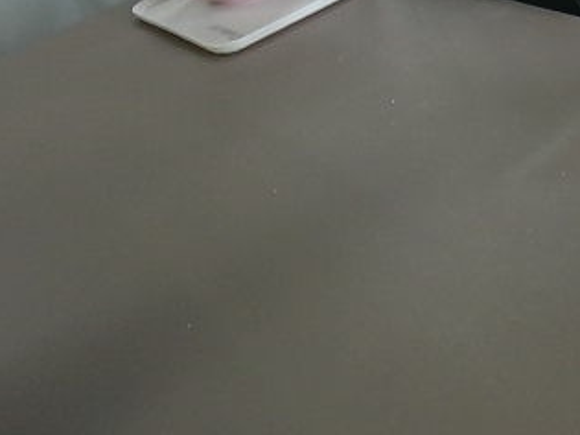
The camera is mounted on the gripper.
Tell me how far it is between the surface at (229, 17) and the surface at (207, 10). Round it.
6 centimeters
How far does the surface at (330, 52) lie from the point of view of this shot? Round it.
95 centimeters
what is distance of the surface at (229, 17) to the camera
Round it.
113 centimeters
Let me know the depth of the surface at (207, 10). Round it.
117 centimeters
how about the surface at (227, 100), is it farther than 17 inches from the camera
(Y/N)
Y
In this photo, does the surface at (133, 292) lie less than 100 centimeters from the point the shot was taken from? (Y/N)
Y
